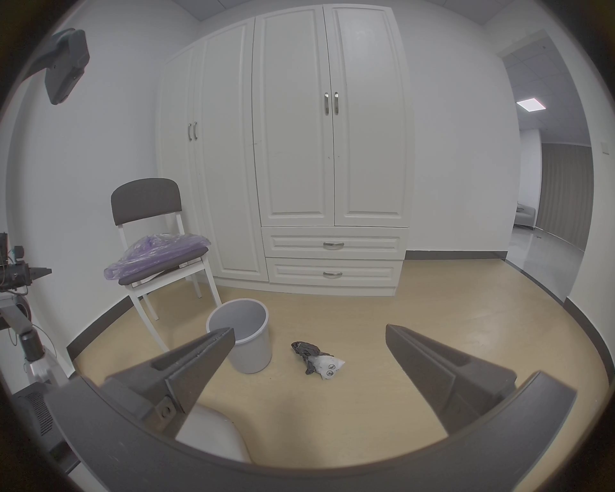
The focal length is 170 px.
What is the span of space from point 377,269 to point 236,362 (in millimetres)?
818

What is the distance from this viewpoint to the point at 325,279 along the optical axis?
970mm

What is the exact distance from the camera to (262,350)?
0.53 m

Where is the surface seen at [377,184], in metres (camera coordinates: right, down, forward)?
(0.337, -0.302, 0.734)

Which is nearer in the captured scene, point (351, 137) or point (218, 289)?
point (351, 137)

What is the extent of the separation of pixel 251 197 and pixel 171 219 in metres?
0.70

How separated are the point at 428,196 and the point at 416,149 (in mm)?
410

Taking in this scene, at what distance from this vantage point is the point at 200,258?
65.6 cm

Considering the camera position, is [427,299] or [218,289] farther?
[218,289]

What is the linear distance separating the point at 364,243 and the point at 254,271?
0.69 meters

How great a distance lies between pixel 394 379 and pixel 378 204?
0.77 meters

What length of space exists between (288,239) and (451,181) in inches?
57.80

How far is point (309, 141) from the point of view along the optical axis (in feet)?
2.32

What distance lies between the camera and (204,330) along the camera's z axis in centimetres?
73.9

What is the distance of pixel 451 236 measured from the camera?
1.27 metres

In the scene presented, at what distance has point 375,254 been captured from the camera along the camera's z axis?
0.86 meters

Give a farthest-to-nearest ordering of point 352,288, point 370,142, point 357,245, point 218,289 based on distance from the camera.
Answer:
point 218,289, point 352,288, point 357,245, point 370,142

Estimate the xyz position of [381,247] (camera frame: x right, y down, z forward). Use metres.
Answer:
(0.397, 0.004, 0.839)

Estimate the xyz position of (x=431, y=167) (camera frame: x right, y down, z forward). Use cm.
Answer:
(104.2, -66.6, 110.8)

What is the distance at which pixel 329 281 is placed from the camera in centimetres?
96.8

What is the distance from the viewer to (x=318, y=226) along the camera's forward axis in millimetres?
855

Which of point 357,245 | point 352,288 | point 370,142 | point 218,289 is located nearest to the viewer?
point 370,142
